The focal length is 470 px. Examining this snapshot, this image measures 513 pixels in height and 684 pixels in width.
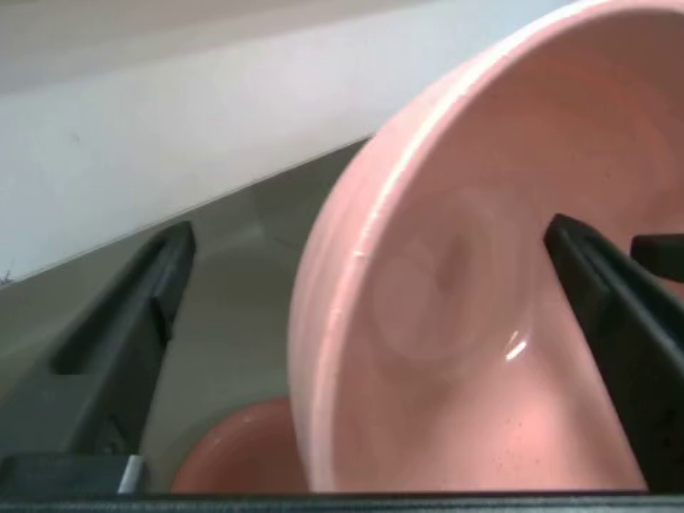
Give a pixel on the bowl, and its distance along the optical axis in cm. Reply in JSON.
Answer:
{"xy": [485, 285], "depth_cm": 16.4}

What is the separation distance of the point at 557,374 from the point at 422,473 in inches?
2.43

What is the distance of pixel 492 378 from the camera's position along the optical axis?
17.1 cm

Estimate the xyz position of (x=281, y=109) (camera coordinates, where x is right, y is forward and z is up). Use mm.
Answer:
(-19, 153, 48)

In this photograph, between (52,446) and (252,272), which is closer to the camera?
(52,446)

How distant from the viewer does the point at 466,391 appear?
0.171 metres

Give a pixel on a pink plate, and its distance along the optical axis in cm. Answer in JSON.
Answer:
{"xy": [242, 456], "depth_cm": 38.7}

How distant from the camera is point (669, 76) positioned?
0.119 meters

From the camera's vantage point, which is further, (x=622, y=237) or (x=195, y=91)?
(x=622, y=237)

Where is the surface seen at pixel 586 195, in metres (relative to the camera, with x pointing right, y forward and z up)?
(0.082, 0.156, 0.020)

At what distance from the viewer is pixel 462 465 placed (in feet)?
0.511

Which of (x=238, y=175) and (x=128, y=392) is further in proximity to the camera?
(x=238, y=175)

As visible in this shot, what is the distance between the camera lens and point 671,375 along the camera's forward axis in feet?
0.271

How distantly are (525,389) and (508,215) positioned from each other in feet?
0.211

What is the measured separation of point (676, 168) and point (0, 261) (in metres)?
0.193

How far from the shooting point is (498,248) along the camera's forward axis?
161 mm

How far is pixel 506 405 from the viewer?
169 mm

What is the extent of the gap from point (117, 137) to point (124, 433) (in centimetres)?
7.3

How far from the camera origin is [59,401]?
75 millimetres
